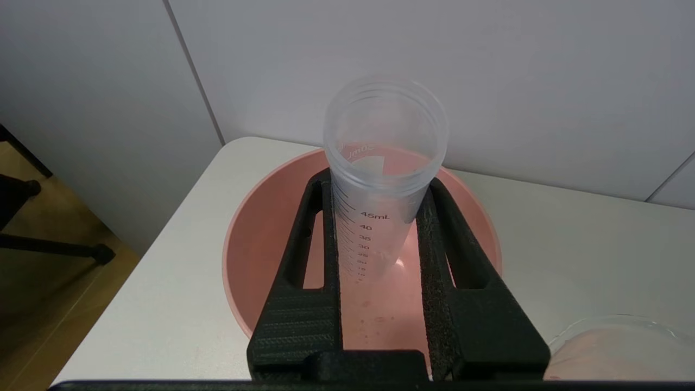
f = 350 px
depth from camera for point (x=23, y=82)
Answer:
40.2 cm
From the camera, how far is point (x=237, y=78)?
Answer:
31.1 cm
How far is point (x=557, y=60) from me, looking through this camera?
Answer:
22.9 cm
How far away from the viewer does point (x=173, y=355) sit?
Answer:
23.6 cm
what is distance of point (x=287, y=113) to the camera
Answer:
33.0 cm
